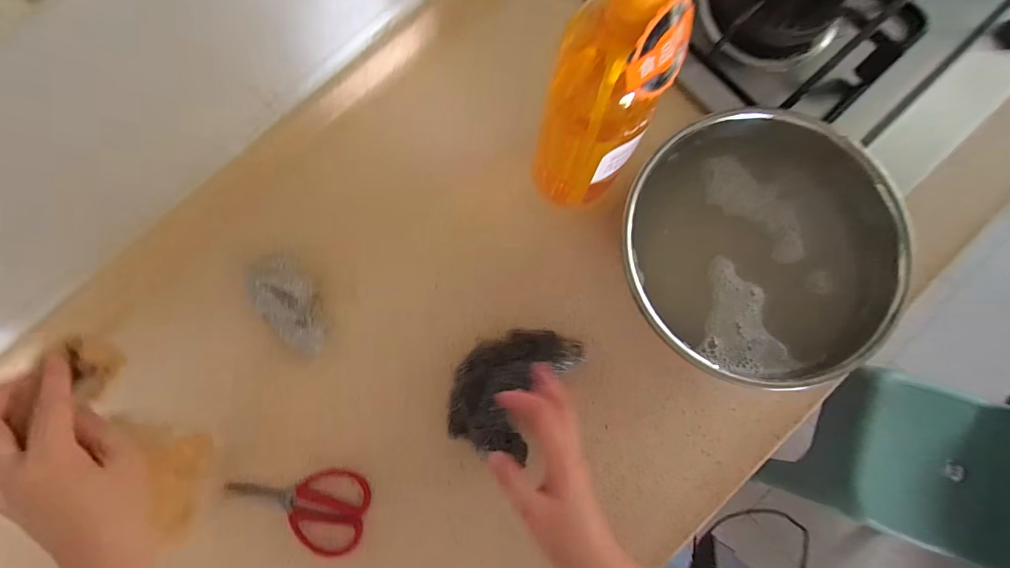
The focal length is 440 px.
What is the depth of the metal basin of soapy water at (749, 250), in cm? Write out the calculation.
Opposite edges: (622, 250), (913, 250)
Real size ≈ 28.3 cm
Apparent size = 913 − 622 = 291 px
Depth = focal length × real size / apparent size = 440 × 28.3 / 291 = 42.8 cm
